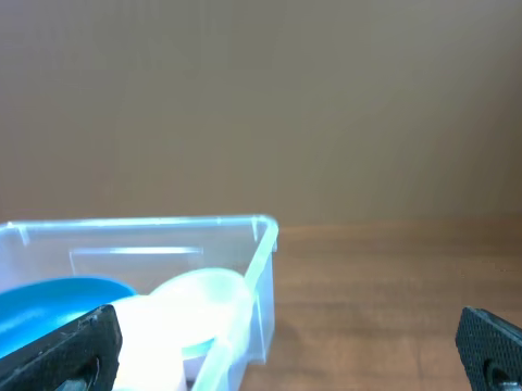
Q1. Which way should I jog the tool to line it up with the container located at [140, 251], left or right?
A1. I'm going with left.

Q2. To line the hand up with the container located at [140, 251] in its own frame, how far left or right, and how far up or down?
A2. Move 0.198 m to the left and 0.176 m down.

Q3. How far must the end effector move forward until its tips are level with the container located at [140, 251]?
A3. Looks like 0.297 m.

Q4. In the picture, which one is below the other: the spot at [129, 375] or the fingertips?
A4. The spot at [129, 375] appears below the fingertips in the picture.

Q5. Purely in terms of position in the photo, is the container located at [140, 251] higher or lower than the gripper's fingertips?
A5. In the photo, the container located at [140, 251] appears higher than the gripper's fingertips.

